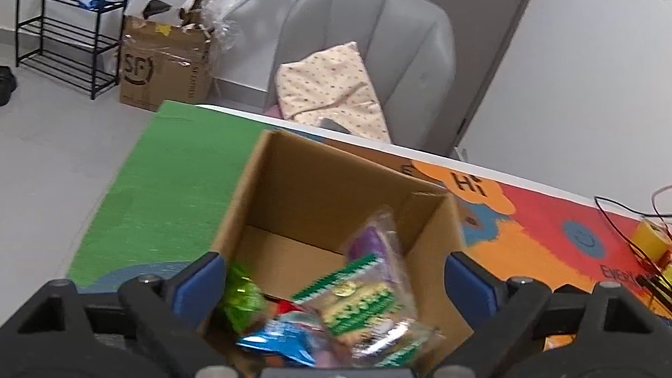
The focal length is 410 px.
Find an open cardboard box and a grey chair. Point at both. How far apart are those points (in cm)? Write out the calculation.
Open cardboard box: at (286, 179), depth: about 33.2 cm
Grey chair: at (373, 53), depth: about 112.6 cm
Difference across the image: about 35.2 cm
Depth difference = 112.6 - 33.2 = 79.4 cm
Distance = sqrt(difference across the image^2 + depth difference^2) = sqrt(35.2^2 + 79.4^2) = 86.9 cm
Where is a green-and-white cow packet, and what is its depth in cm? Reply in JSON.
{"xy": [367, 310], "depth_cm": 24.1}
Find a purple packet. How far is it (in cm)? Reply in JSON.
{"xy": [367, 241], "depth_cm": 32.2}
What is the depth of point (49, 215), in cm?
112.7
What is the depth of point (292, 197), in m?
0.340
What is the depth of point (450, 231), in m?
0.298
